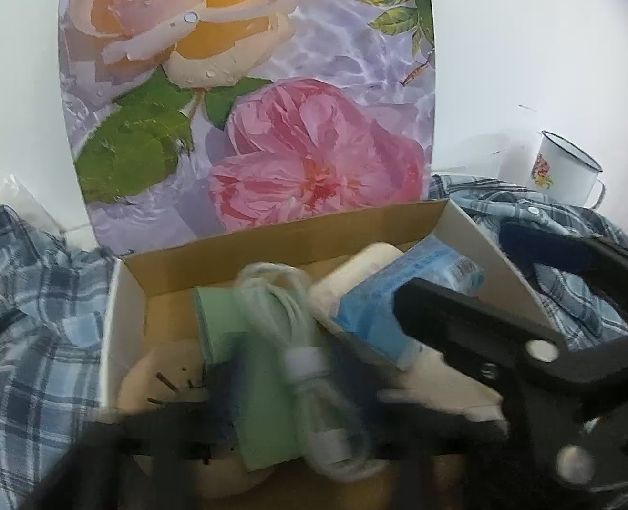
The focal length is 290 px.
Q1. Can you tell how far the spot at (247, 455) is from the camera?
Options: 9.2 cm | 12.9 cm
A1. 9.2 cm

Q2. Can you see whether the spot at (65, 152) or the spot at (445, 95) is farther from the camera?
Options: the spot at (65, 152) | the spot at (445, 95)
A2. the spot at (445, 95)

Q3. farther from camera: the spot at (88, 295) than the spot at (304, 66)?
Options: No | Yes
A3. No

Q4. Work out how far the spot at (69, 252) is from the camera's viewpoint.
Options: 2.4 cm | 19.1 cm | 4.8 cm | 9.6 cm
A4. 19.1 cm

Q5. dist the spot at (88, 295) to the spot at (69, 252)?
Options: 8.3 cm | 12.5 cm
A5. 8.3 cm

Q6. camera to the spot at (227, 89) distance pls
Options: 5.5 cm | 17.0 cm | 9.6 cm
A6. 17.0 cm

